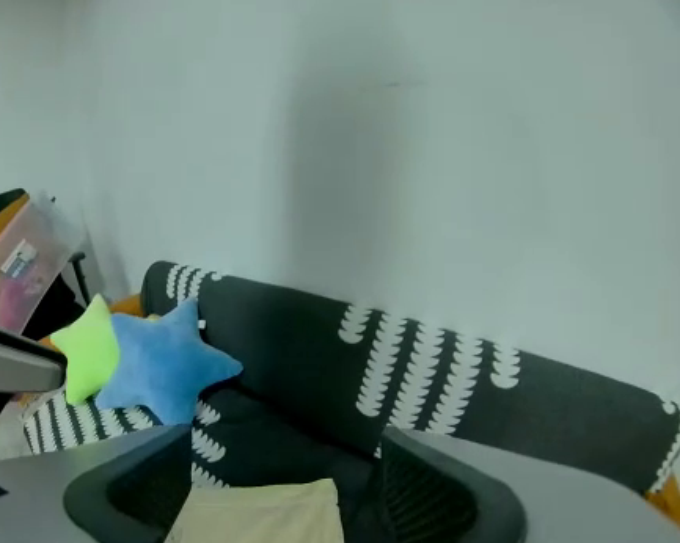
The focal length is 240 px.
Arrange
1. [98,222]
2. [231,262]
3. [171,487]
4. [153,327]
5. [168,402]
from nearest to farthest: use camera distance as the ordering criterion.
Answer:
[171,487] < [168,402] < [153,327] < [231,262] < [98,222]

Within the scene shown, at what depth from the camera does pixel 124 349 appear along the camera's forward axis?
0.376m

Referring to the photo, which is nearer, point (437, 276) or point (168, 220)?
point (437, 276)

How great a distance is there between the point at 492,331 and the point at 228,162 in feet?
2.020

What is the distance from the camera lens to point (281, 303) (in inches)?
18.99

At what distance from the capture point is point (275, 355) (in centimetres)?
47.9

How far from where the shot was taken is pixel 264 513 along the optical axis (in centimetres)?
25.8

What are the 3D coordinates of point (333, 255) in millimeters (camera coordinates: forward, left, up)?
(456, 11, 31)

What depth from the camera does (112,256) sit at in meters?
0.888

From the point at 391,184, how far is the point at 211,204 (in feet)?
1.407

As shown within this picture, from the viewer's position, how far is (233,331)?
0.522 metres

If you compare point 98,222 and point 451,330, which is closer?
point 451,330

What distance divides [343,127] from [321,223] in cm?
16.9

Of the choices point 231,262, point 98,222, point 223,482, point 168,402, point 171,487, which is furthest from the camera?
point 98,222

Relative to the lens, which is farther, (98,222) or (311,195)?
(98,222)

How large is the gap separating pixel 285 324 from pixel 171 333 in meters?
0.273

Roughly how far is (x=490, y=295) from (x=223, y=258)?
0.581 m

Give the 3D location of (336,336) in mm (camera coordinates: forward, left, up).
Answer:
(428, 3, -119)

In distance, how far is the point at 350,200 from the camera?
41.4 cm

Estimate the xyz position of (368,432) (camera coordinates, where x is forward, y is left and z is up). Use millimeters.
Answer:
(403, -68, -305)

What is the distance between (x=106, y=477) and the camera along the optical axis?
25mm

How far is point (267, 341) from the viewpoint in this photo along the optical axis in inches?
19.10

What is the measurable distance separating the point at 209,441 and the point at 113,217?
1.076 metres
